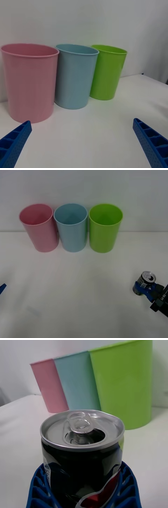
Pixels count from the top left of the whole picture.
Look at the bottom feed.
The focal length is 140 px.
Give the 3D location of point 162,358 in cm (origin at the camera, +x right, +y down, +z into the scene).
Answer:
(22.4, -18.8, 38.1)

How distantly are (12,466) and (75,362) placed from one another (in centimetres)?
33.7

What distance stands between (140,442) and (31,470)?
272 mm

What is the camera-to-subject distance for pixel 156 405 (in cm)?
46.2

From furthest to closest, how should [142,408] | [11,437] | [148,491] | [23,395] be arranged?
1. [23,395]
2. [11,437]
3. [142,408]
4. [148,491]

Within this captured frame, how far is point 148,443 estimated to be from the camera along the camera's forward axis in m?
0.327

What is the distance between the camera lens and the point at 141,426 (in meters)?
0.388

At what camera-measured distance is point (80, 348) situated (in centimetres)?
54.1

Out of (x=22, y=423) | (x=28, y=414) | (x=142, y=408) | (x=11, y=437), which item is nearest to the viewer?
(x=142, y=408)

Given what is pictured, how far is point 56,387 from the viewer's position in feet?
1.795

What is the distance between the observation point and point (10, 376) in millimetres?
1150

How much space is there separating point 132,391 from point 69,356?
209mm

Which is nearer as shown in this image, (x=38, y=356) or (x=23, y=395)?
(x=38, y=356)

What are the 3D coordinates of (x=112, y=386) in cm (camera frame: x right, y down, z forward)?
(7.1, -9.4, 33.5)

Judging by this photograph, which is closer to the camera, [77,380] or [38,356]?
[77,380]

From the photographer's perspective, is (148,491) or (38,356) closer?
(148,491)

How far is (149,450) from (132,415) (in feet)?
0.328

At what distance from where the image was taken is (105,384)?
0.345 metres

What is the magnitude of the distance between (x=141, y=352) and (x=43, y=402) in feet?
2.119

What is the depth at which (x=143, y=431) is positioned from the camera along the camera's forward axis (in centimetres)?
37.1

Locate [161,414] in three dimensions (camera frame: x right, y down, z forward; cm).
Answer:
(23.8, -3.0, 42.3)

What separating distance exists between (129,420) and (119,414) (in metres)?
0.032

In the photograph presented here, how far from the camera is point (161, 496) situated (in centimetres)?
22.0
